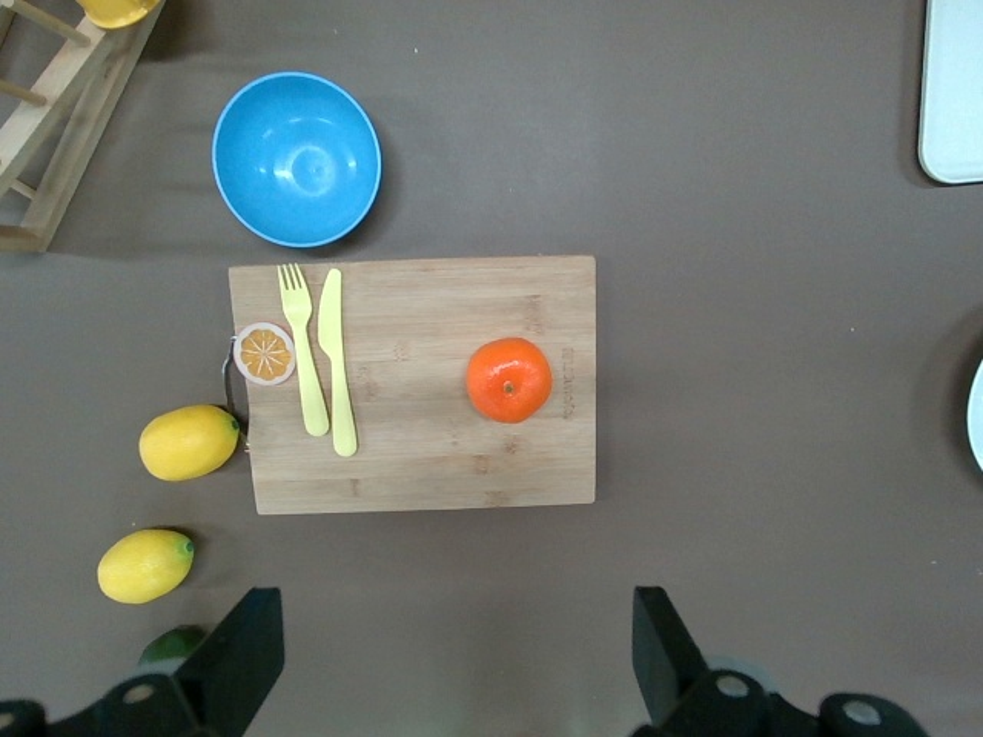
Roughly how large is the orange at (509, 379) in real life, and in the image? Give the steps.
Actual size ~ 7.3 cm
Opposite edges: (470, 399), (547, 361)
Apparent size = sqrt((547 - 470)**2 + (399 - 361)**2) = 86 px
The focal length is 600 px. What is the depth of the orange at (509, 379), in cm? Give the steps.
Distance from the camera = focal length * actual size / apparent size = 600 * 7.3 / 86 = 50.9 cm
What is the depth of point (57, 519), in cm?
57.8
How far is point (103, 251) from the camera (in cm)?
53.4
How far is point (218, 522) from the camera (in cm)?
58.4
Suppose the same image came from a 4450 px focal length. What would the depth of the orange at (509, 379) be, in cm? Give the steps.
Distance from the camera = focal length * actual size / apparent size = 4450 * 7.3 / 86 = 377.7 cm
